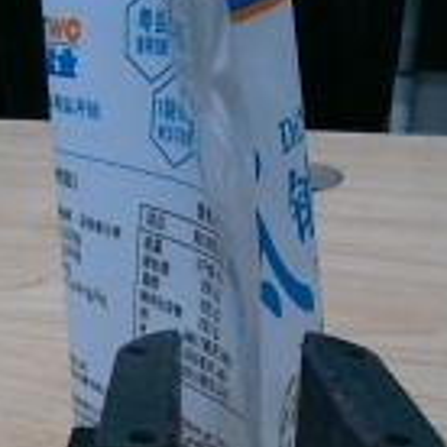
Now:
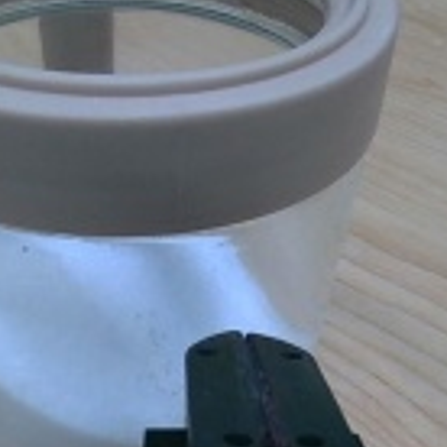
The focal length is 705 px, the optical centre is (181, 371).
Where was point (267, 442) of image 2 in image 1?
on the gripper
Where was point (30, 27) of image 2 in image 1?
out of view
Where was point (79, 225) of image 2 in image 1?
out of view
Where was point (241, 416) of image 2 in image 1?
on the gripper
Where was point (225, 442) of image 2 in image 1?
on the gripper
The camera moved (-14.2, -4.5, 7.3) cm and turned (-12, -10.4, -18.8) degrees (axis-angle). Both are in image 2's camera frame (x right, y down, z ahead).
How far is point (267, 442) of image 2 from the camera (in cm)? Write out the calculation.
In image 1: it moves with the camera, so can't triangulate
Estimated depth ≈ 8.4 cm
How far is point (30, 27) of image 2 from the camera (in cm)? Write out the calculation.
In image 1: out of view, so can't triangulate
Estimated depth ≈ 13.1 cm
